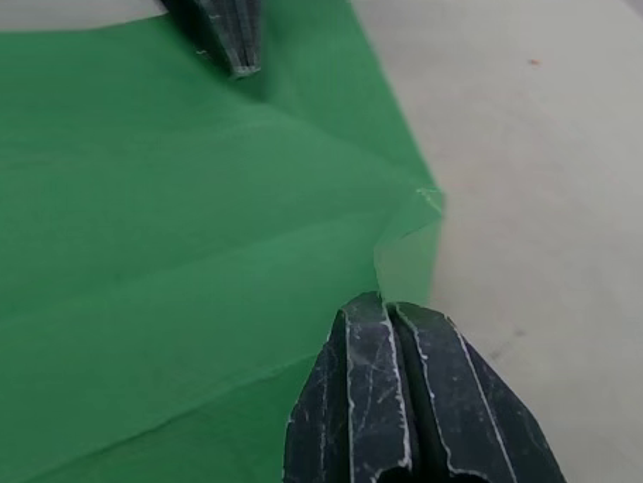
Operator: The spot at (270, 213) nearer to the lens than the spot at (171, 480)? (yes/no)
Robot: no
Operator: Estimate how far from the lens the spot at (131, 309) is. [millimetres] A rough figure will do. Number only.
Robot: 106
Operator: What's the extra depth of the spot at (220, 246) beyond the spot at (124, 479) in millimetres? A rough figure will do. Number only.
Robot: 30
